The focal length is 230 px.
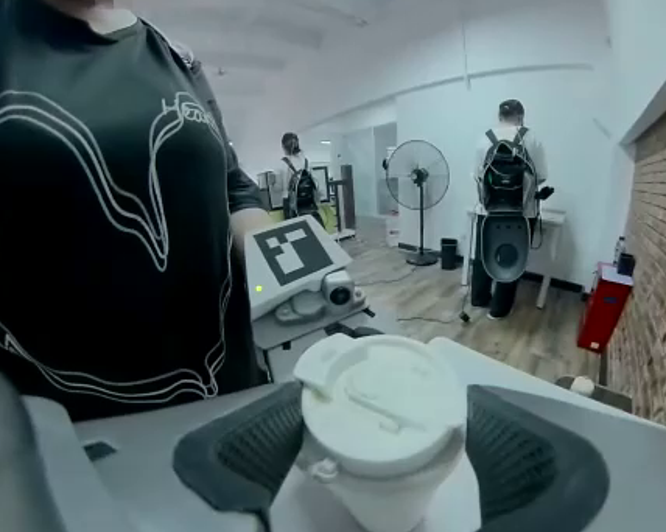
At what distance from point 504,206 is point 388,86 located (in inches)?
93.16

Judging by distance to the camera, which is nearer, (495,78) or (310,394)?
(310,394)

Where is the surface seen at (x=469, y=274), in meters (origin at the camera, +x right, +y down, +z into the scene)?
(1.302, 0.086, 2.005)

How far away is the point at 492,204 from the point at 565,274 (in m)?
1.325

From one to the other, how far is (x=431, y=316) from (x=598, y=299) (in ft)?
3.815

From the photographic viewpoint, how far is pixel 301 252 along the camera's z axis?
196 mm

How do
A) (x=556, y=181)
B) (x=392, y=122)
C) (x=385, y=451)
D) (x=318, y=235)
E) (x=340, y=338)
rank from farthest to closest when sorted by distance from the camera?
(x=392, y=122), (x=556, y=181), (x=318, y=235), (x=340, y=338), (x=385, y=451)

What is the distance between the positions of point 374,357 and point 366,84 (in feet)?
11.780

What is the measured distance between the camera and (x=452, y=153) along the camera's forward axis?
2.118 m

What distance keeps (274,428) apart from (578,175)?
7.963ft

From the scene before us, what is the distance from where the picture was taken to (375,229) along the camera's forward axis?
3.466 meters

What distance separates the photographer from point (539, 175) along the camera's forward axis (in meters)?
0.928

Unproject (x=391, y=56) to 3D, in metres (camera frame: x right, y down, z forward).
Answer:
(0.582, -2.571, 2.239)

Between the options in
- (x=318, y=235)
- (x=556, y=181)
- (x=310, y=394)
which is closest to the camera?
(x=310, y=394)

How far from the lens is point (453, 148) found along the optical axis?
2089 millimetres

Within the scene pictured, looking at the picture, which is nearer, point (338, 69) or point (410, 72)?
point (410, 72)

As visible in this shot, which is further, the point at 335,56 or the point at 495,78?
the point at 335,56

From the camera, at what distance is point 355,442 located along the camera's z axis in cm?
8.1

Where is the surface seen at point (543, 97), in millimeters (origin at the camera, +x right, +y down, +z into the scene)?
(1700, -1481, 1214)

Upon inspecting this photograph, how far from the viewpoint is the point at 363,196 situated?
3.509m

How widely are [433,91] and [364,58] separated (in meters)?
1.228

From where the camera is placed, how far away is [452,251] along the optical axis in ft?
7.686

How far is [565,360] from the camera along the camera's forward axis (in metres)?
0.924
